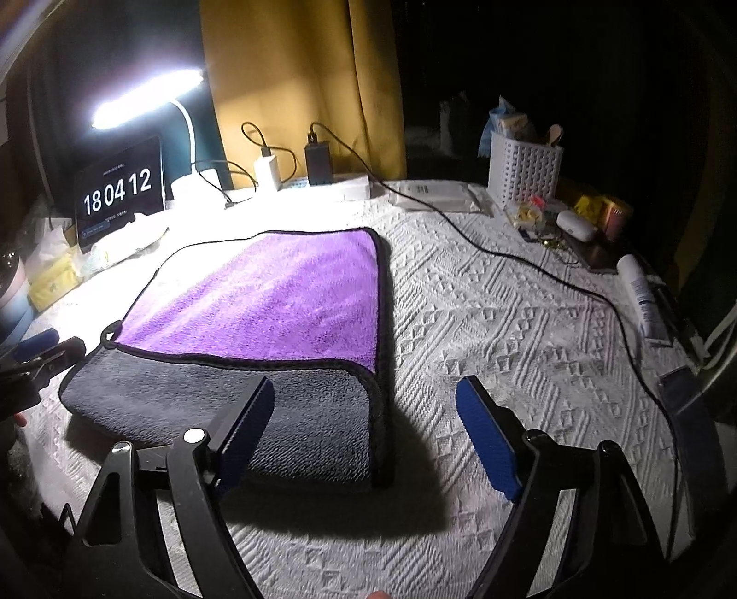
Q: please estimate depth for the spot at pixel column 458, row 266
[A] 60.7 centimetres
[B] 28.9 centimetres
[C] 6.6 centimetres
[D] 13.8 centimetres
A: [B]
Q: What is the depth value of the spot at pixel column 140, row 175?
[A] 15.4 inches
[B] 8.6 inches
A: [A]
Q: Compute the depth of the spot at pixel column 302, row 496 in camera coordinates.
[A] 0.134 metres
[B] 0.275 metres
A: [A]
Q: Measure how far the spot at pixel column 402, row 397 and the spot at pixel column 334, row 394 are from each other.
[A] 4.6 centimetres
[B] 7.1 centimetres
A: [A]
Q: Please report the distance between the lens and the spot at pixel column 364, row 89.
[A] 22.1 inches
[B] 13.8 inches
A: [B]
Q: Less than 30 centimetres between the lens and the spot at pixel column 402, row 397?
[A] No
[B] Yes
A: [B]
